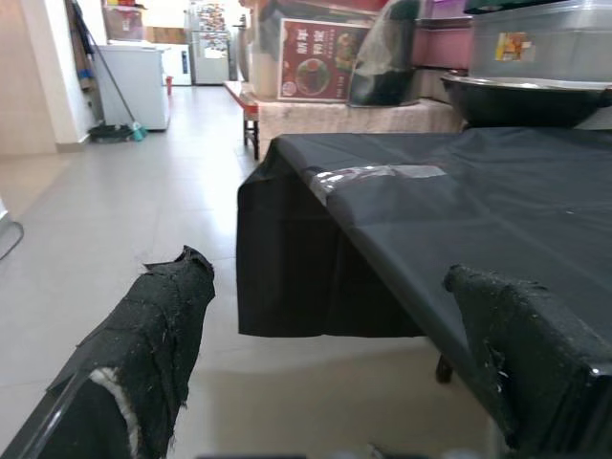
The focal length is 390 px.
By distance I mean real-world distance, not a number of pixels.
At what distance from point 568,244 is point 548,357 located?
281 millimetres

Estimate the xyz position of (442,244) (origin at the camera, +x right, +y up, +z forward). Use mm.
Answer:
(95, -12, 286)

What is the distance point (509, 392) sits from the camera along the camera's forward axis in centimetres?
7.7

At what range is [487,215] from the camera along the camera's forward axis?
340mm

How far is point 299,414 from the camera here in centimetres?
85.4

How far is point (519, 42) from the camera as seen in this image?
73.3 centimetres

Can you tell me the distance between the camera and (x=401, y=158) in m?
0.49

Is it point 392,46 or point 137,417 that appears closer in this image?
point 137,417

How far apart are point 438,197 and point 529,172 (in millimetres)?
175

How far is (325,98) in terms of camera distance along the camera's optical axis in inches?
36.45

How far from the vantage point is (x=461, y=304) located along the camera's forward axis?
10.0cm

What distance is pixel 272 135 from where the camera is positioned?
2.956 feet

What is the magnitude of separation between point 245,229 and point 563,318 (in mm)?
648

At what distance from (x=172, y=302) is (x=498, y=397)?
0.07m

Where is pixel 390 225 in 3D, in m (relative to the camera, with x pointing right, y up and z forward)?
(0.063, 0.002, 0.313)

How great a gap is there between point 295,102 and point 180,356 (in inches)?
35.08

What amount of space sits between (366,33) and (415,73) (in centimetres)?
18.3

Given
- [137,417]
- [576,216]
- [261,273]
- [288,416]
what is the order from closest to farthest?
[137,417] < [576,216] < [261,273] < [288,416]

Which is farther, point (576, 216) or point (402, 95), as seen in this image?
point (402, 95)

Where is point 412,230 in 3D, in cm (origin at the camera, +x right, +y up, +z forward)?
(7.8, -0.2, 30.4)

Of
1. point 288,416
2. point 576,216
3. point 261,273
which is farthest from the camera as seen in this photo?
point 288,416

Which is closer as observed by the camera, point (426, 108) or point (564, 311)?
point (564, 311)

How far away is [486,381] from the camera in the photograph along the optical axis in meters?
0.08
